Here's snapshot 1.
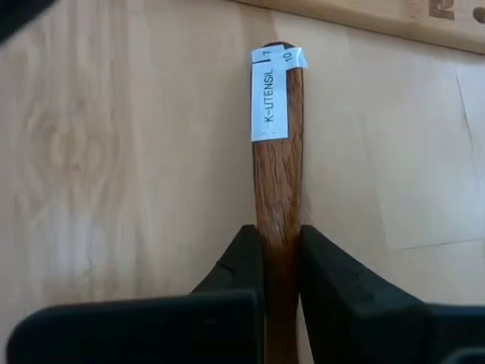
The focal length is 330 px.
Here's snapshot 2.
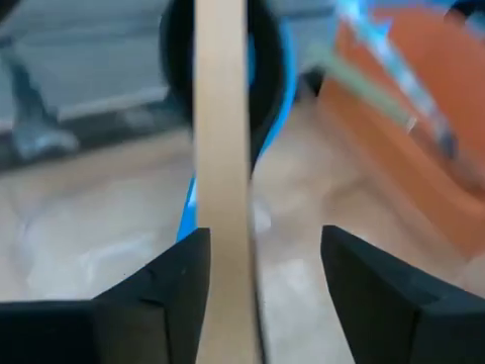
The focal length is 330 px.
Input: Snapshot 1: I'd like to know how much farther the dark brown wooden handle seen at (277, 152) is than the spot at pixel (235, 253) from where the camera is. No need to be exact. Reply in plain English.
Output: 2 cm.
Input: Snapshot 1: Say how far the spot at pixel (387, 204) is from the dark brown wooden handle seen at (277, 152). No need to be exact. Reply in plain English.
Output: Around 5 cm, point to point.
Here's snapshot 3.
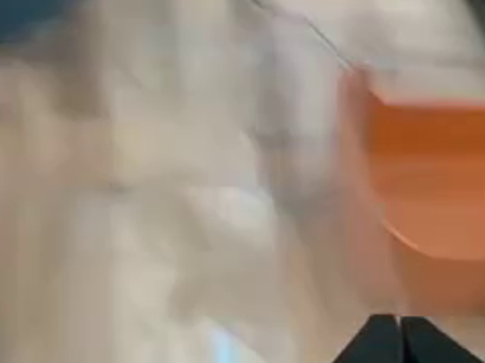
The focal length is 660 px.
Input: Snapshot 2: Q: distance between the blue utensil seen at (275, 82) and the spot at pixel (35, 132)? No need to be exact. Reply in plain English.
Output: Roughly 16 cm.
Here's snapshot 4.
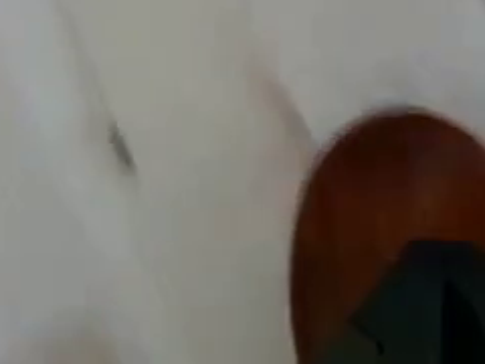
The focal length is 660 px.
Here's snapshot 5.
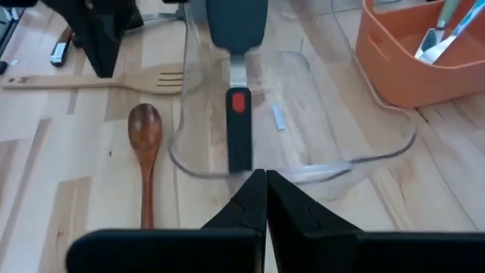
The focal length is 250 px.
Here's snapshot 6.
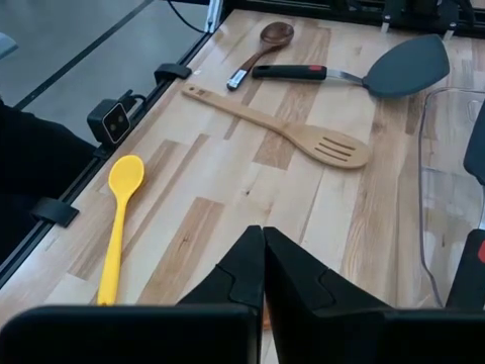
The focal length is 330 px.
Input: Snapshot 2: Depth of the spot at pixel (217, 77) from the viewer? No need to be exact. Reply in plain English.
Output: I'd say 13 cm.
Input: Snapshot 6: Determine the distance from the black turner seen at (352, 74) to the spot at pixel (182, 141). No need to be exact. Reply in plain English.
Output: Roughly 30 cm.
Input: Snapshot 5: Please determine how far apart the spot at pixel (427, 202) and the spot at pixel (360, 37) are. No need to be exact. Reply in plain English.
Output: Just about 21 cm.
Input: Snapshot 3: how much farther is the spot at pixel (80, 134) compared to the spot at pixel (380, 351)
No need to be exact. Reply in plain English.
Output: It's 36 cm deeper.
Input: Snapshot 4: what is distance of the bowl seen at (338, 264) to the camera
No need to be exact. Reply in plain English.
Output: Roughly 12 cm from the viewpoint.
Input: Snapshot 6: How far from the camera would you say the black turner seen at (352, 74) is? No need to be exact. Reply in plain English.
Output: It's 54 cm away.
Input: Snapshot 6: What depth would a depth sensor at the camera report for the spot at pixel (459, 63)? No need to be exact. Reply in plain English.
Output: Its depth is about 55 cm.
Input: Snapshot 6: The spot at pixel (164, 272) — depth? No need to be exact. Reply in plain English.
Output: It's roughly 34 cm from the lens.
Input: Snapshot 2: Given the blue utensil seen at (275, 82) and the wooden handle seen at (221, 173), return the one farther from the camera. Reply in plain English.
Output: The more distant is the blue utensil.
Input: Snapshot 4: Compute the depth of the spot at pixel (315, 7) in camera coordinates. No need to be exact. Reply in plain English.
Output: Around 12 cm.
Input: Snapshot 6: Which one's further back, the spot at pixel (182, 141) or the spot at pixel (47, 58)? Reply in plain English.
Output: The spot at pixel (47, 58) sits farther back.
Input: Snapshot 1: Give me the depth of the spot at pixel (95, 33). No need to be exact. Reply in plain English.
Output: Estimated at 12 cm.
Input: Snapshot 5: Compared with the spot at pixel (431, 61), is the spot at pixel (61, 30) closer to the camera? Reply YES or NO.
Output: NO
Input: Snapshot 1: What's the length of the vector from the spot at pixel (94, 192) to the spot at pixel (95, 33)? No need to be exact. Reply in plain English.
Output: They're about 6 cm apart.
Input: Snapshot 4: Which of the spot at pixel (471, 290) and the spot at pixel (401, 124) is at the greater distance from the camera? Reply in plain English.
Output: The spot at pixel (401, 124) is deeper.
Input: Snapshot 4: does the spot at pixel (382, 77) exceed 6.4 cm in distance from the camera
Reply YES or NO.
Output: YES
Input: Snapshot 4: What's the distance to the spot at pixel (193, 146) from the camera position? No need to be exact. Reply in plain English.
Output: Estimated at 13 cm.
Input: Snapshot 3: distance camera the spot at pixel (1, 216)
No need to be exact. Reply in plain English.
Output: That's 39 cm.
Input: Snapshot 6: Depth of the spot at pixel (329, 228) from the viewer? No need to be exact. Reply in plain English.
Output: That's 36 cm.
